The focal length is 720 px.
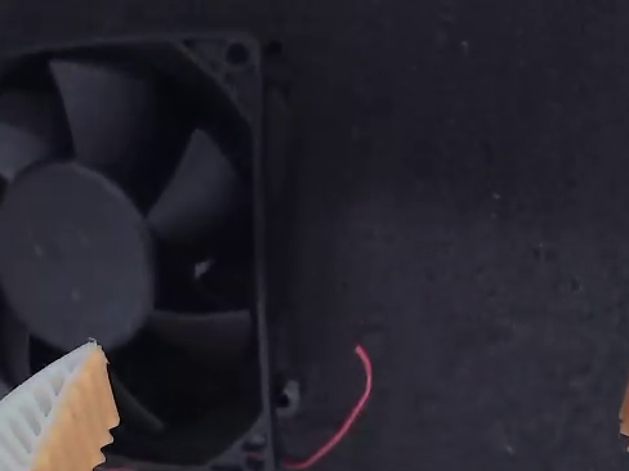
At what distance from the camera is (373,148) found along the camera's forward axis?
158mm

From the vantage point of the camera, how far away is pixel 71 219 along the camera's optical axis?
0.142 metres

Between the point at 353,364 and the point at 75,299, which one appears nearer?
the point at 75,299

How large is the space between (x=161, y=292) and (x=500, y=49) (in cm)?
9.0

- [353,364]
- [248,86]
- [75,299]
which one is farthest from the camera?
[353,364]

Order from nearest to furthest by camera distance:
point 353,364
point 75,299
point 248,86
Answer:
point 248,86 < point 75,299 < point 353,364

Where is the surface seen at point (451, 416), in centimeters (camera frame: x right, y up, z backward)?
(3.4, -4.5, -17.0)

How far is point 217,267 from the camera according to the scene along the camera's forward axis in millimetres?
145

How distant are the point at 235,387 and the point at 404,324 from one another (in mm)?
43

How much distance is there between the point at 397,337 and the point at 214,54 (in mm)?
81

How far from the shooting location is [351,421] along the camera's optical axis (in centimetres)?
17.4

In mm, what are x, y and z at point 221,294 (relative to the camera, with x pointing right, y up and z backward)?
(-19, -12, -146)

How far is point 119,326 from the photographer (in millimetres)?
146

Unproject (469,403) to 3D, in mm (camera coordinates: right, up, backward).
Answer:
(38, -41, -168)

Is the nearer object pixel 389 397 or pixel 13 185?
pixel 13 185

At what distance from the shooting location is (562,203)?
0.153 metres

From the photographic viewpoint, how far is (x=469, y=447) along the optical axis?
0.171 meters

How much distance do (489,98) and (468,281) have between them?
0.042m

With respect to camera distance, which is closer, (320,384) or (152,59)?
(152,59)

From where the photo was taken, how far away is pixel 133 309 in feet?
0.474

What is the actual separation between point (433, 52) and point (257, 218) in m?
0.055

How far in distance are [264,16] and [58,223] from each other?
6.5cm

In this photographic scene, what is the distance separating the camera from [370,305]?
0.167 m
